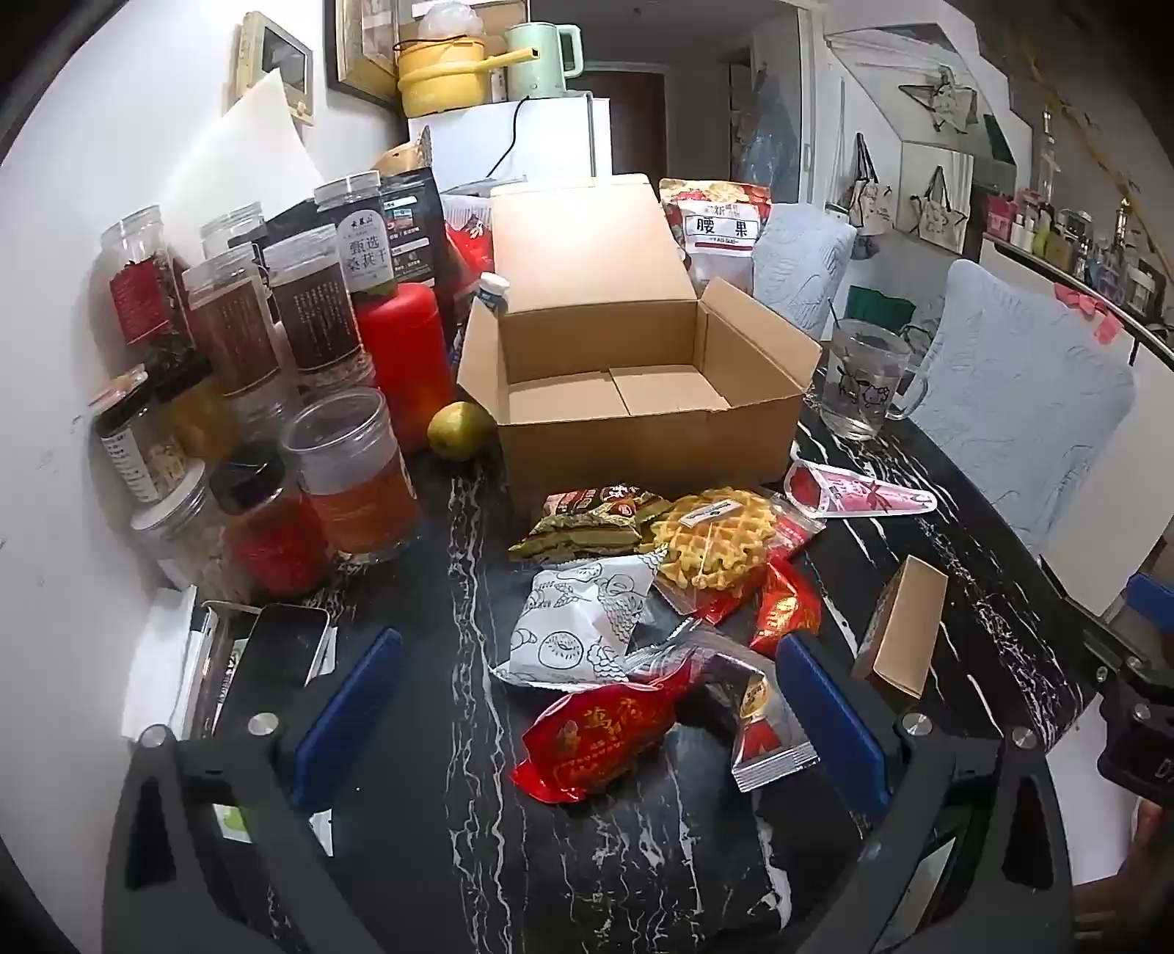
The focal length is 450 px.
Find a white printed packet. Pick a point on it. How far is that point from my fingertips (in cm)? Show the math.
Where the fingertips would meet: pixel (584, 614), depth ≈ 13.1 cm
White printed packet: pixel (580, 624), depth ≈ 21.4 cm
Forward = object depth - fingertip depth = 21.4 - 13.1 = 8.3 cm
Right of the fingertips ≈ -0.2 cm
Down from the fingertips ≈ 2.8 cm
Distance = √(forward² + right² + down²) = √(8.3² + (-0.2)² + 2.8²) = 8.8 cm
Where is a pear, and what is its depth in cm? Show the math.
Location: (459, 430)
Edge pixels: (439, 410), (481, 452)
Size in the image = √((481 - 439)² + (452 - 410)²) = 59 px
Physical size ≈ 5.4 cm
Distance = focal length × physical size / size in the image = 450 × 5.4 / 59 = 41.2 cm
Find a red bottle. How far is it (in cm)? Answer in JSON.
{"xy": [408, 353], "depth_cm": 36.1}
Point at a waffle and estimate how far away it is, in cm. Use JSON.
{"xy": [716, 540], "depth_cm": 27.1}
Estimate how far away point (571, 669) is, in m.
0.207
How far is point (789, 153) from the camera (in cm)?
151.9
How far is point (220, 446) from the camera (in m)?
0.269
